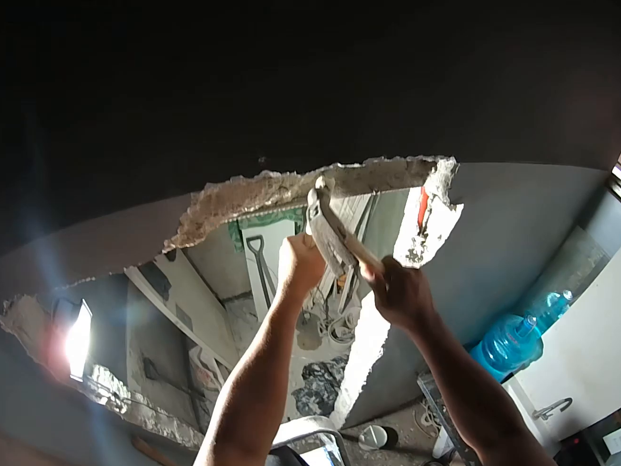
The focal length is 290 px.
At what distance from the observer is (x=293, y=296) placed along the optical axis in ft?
1.345

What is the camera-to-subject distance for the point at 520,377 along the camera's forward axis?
1.173 meters

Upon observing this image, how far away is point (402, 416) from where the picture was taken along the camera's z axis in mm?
2083

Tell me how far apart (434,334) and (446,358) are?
40 mm

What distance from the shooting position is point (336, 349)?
8.501 feet

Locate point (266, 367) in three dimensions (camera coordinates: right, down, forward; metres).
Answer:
(-0.062, 0.175, 0.354)

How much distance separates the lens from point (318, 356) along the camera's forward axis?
8.408ft

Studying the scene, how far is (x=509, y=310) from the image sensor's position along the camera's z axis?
3.902 ft

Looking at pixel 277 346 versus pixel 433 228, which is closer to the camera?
pixel 277 346

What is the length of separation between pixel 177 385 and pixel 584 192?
264.8 centimetres

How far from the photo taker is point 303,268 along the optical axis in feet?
1.400

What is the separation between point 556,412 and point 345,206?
6.936 feet

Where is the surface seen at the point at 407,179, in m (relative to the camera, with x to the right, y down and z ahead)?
(0.183, -0.106, 0.531)

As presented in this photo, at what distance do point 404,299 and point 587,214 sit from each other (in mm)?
1203

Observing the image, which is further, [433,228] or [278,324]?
[433,228]

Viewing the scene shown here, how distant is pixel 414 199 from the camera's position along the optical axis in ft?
2.144

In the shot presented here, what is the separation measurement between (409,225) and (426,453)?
7.352 feet

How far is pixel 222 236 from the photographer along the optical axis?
238.7 centimetres

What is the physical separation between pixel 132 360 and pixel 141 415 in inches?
21.99

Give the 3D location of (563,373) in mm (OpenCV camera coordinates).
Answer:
(1258, 689, 917)
